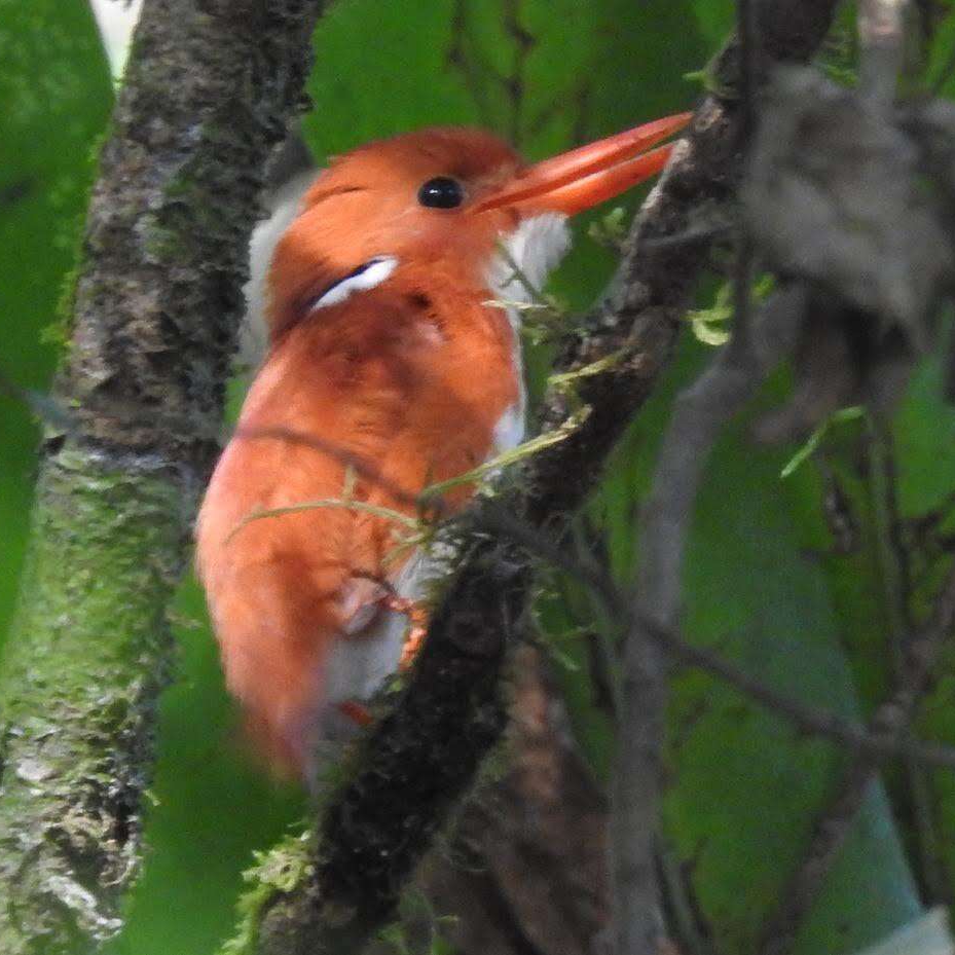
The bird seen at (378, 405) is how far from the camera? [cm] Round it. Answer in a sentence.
It's roughly 38 cm from the lens.
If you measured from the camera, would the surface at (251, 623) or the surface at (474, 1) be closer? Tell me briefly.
The surface at (251, 623), it seems.
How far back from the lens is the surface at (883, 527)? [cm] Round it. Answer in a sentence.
The depth is 47 cm.
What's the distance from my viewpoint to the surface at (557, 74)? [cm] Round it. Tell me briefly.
About 46 cm.
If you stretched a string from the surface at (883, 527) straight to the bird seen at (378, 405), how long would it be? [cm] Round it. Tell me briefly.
Close to 12 cm.
